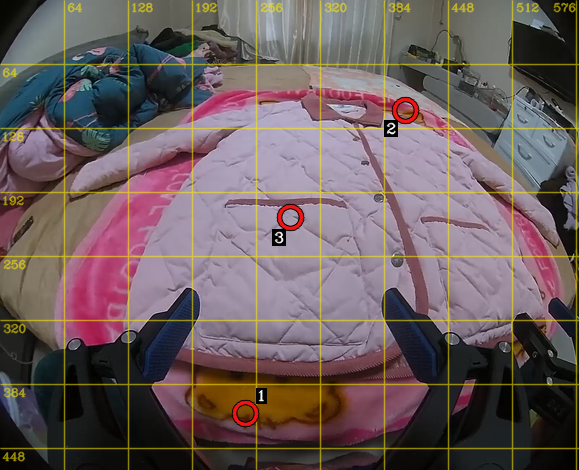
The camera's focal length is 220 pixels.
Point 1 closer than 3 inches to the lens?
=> No.
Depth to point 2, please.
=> Around 24.8 inches.
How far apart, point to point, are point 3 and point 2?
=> Around 27.6 inches.
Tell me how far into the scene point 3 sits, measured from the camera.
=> Around 9.4 inches.
